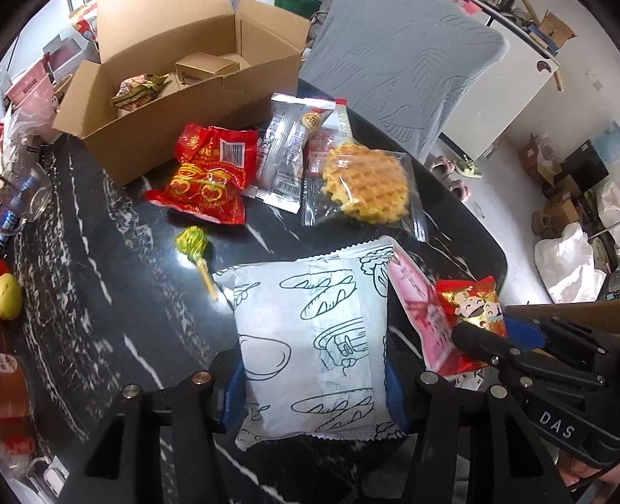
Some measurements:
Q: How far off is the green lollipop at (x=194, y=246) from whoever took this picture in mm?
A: 183 mm
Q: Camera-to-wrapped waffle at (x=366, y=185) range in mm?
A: 213 mm
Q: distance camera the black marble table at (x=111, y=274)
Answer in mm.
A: 184 mm
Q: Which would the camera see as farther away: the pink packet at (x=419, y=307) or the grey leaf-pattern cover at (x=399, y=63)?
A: the grey leaf-pattern cover
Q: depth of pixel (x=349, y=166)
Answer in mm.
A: 218 mm
